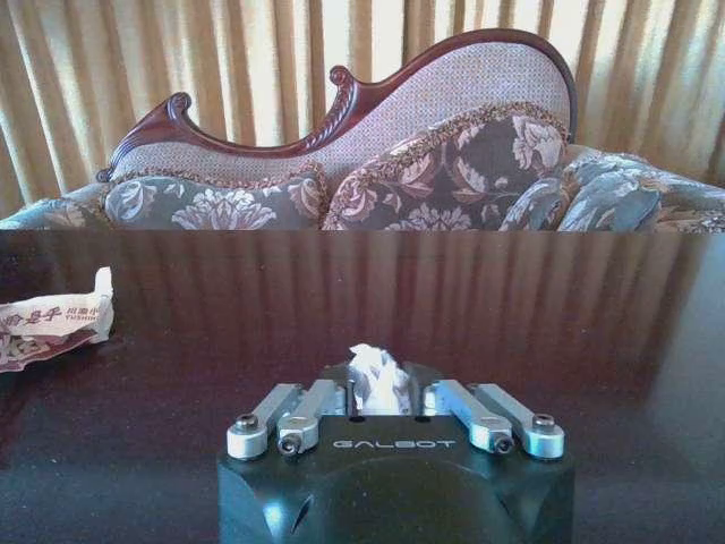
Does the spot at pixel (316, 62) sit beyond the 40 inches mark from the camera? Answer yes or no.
Yes.
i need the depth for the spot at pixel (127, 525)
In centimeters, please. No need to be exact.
Its depth is about 17 centimeters.
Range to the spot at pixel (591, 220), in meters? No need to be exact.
I'd estimate 0.84 meters.
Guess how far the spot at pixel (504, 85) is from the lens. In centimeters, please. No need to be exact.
Around 142 centimeters.
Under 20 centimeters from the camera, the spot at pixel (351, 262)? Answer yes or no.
No.
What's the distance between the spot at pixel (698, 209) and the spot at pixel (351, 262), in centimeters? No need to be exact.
Just about 78 centimeters.
